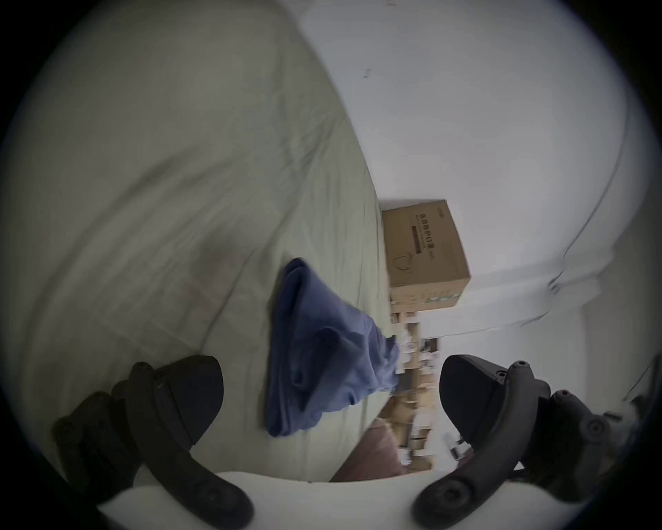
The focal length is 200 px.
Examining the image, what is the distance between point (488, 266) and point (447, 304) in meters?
1.225

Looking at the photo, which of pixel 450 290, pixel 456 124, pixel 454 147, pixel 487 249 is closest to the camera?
pixel 456 124

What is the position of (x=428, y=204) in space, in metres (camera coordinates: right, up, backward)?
(0.684, 0.432, -1.229)

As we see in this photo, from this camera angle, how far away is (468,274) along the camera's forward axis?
924 millimetres

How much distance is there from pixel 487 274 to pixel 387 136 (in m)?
2.205

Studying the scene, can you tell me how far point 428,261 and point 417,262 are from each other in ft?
0.204

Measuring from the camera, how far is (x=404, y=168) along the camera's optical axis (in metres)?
1.040

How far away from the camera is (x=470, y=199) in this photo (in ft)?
3.782

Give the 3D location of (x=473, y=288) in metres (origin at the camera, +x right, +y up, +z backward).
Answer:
(1.941, -0.310, -2.216)

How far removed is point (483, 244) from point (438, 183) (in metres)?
0.997

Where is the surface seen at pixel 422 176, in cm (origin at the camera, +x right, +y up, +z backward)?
(57.8, 56.3, -107.3)

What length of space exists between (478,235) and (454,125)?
3.690ft

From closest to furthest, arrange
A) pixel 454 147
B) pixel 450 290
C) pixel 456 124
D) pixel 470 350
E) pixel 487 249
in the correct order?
pixel 456 124
pixel 454 147
pixel 450 290
pixel 487 249
pixel 470 350

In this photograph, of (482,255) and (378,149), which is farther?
(482,255)

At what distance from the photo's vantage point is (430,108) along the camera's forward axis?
0.678 metres

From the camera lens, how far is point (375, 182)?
1.164 m

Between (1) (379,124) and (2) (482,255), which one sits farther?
(2) (482,255)

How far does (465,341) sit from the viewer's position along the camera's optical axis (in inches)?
91.32

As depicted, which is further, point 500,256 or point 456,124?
point 500,256

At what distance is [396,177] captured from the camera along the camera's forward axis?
3.647 feet

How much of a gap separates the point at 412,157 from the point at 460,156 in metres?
0.302

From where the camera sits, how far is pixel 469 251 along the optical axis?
5.610ft

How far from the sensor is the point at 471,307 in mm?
2466
